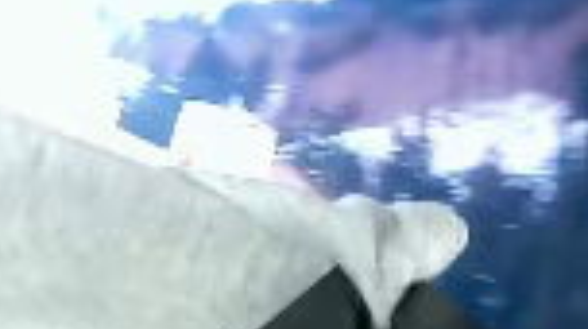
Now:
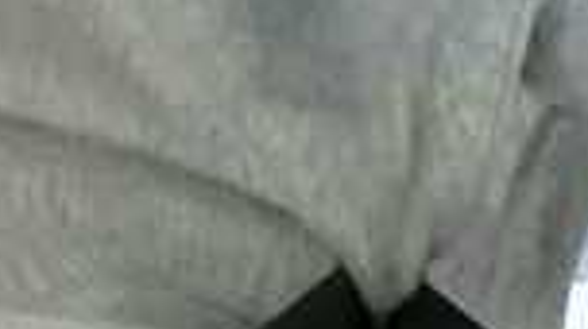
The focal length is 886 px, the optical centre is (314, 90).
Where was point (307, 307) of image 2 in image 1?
on the gripper
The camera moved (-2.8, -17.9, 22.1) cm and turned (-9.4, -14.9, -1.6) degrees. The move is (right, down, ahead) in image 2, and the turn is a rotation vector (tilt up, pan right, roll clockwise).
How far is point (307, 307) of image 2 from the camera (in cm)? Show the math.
In image 1: it moves with the camera, so can't triangulate
Depth by eye ≈ 16.0 cm
